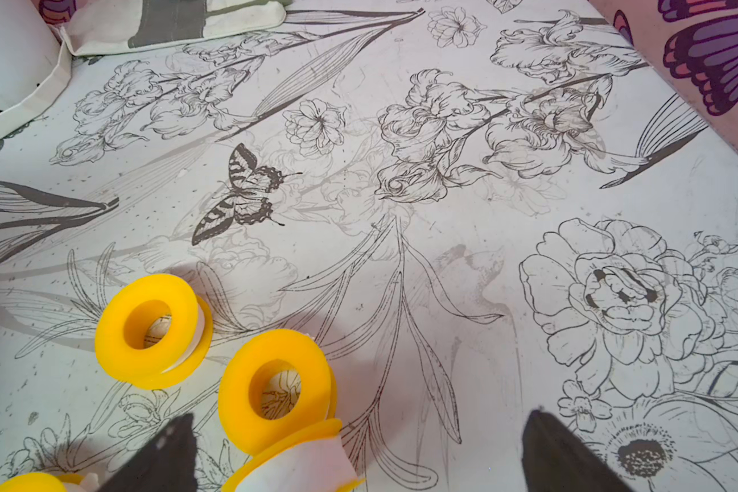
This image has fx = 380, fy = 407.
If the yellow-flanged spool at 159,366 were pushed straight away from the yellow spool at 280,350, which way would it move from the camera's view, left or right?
Left
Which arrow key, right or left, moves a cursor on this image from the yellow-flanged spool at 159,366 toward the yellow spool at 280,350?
Right
